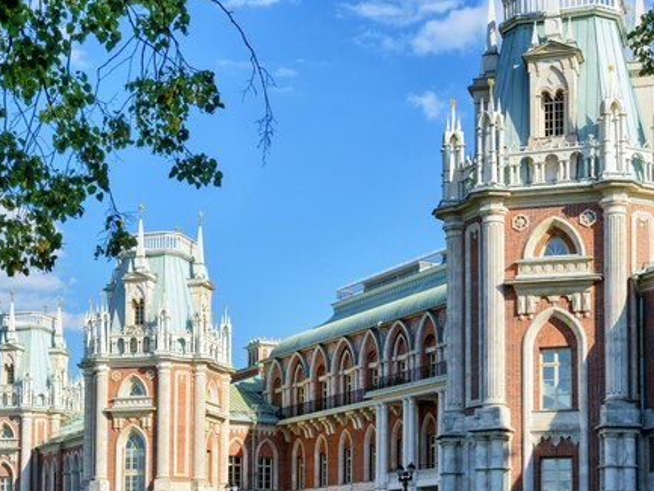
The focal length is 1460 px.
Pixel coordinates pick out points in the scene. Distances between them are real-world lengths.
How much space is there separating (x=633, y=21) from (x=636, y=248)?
9.27 meters

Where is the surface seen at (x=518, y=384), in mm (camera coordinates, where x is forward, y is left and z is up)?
(50033, -6566, -4757)

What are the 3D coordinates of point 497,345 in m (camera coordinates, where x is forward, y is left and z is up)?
(50.21, -5.86, -3.42)

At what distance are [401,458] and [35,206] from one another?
6234 centimetres

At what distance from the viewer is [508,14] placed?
54719 mm

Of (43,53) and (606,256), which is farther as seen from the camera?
(606,256)

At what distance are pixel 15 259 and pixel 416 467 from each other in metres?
58.2

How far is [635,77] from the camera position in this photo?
54008mm

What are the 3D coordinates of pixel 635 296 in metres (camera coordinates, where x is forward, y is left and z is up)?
(49.36, -10.38, -1.73)

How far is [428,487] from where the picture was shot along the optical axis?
74.0m

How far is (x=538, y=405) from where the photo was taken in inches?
1962

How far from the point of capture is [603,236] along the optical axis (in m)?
49.9

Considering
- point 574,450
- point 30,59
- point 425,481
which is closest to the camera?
point 30,59

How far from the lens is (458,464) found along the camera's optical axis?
170 ft

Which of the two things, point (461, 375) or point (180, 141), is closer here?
point (180, 141)

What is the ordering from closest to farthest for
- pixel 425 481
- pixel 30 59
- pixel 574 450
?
pixel 30 59
pixel 574 450
pixel 425 481

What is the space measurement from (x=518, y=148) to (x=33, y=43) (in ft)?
121

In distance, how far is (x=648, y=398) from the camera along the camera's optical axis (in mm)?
48548

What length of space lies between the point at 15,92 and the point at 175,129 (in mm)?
2243

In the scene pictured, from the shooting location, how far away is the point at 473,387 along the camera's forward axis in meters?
51.2

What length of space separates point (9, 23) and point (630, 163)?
125 ft

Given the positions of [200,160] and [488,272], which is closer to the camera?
[200,160]

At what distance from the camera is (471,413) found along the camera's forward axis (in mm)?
51053
